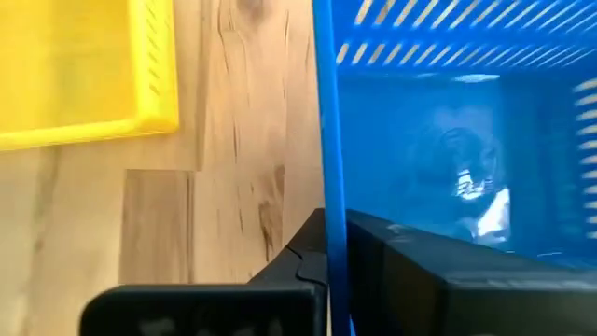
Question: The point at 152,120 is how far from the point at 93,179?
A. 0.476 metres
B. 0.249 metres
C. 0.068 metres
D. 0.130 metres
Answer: C

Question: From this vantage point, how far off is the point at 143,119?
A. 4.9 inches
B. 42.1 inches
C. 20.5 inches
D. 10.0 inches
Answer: A

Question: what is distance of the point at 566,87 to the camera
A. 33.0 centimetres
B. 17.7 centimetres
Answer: B

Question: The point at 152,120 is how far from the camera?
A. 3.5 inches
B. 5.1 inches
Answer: B

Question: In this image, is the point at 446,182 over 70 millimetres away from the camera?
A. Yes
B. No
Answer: A

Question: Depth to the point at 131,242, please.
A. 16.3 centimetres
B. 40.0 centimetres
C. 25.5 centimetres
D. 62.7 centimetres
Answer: A

